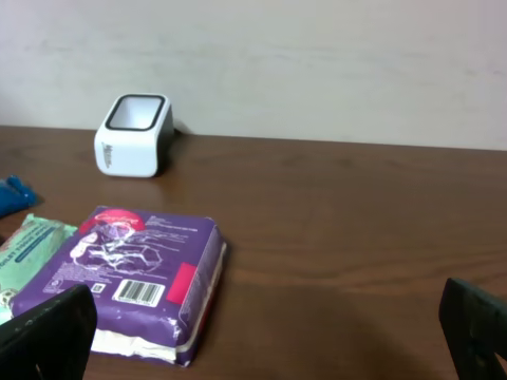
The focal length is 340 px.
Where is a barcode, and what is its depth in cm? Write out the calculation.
Location: (141, 292)
Opposite edges: (117, 289), (160, 296)
Apparent size = √((160 - 117)² + (296 - 289)²) = 44 px
Real size ≈ 3.0 cm
Depth = focal length × real size / apparent size = 340 × 3.0 / 44 = 23.2 cm
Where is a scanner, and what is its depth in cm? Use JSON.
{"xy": [133, 134], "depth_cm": 45.3}
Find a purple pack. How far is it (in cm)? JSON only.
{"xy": [129, 276], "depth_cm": 24.6}
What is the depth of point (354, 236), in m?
0.375
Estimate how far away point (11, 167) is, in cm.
50.3
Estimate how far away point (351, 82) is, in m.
0.532
